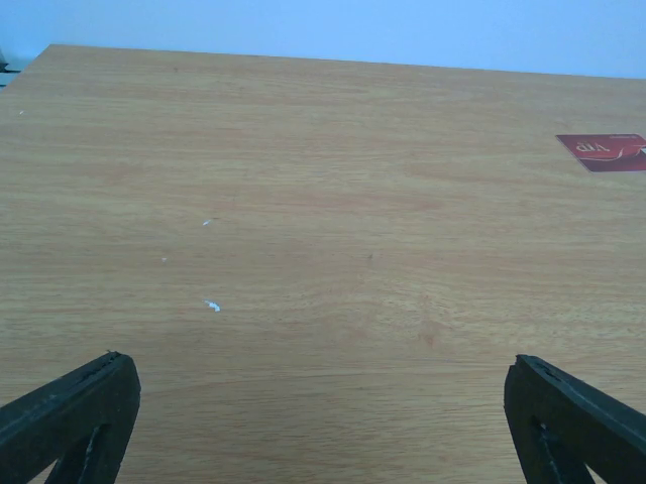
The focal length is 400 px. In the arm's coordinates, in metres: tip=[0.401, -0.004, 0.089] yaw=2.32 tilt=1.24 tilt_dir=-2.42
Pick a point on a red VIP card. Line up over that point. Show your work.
Red VIP card: at (600, 151)
Spot straight below the gripper: (303, 474)
Offset right in the picture ≈ 0.242 m
Offset up in the picture ≈ 0.251 m
Picture right, in the arm's axes = (cos(yaw), sin(yaw)) = (cos(2.32), sin(2.32)) = (-0.681, 0.732)
Picture up, in the arm's axes = (-sin(yaw), cos(yaw)) = (-0.732, -0.681)
Move = offset right × picture right + offset up × picture up = 0.242 × (-0.681, 0.732) + 0.251 × (-0.732, -0.681) = (-0.349, 0.006) m
Target = tip + move = (0.401, -0.004) + (-0.349, 0.006) = (0.052, 0.002) m
Distance to move = √((-0.349)² + 0.006²) = 0.349 m
Already lined up (within 0.02 m)? 0.349 ≥ 0.02, so no
